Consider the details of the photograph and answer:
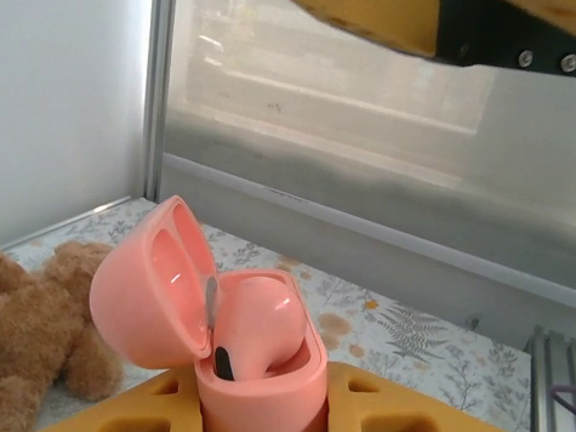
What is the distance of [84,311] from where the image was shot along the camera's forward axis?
49.8 centimetres

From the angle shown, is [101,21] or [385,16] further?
[101,21]

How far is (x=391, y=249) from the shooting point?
85.3 cm

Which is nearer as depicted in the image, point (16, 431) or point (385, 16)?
point (385, 16)

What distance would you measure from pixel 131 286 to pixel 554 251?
0.81 meters

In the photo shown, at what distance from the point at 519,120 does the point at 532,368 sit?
34.9 cm

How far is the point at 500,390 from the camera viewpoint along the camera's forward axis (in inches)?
23.73

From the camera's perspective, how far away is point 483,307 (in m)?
0.82

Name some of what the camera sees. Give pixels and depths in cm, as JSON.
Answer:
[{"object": "open pink charging case", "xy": [260, 419], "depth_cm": 6.8}]

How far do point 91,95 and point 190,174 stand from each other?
0.848 ft

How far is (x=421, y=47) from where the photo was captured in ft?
0.54

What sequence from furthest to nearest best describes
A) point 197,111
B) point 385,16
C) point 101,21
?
point 197,111 > point 101,21 > point 385,16

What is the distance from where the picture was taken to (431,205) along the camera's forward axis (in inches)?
31.66

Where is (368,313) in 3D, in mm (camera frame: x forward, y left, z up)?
(700, -115, -141)

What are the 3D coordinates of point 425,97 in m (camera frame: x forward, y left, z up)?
(0.760, -0.214, 0.185)

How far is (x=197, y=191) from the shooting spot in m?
0.99

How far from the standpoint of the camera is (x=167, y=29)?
831 millimetres

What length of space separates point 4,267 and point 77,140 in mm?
402
